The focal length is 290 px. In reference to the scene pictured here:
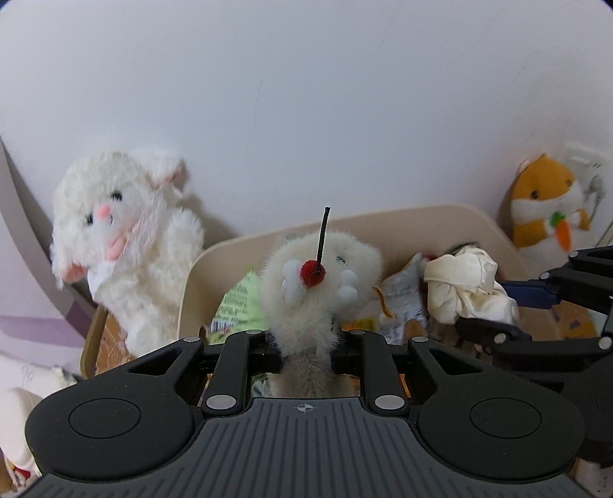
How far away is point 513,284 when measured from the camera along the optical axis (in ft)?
0.690

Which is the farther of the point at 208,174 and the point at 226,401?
the point at 208,174

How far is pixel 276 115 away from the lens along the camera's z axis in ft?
0.807

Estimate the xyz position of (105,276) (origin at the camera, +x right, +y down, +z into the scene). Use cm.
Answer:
(-18.9, 1.8, 21.6)

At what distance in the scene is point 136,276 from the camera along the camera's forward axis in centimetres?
23.1

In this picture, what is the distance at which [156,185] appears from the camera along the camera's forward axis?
0.255m

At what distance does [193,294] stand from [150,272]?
0.054 meters

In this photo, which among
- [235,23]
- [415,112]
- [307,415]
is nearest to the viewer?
[307,415]

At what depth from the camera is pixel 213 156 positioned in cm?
26.4

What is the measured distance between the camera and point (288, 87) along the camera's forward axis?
0.747 ft

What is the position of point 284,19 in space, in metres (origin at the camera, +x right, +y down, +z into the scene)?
(-0.020, -0.202, 0.180)

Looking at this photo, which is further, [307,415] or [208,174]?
[208,174]

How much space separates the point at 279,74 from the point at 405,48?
0.122m

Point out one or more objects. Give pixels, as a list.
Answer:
- red cherry (312, 268)

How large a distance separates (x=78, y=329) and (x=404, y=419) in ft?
1.715

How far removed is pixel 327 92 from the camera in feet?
0.771

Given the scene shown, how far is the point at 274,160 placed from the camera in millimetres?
279

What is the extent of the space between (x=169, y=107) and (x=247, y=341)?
23.8cm
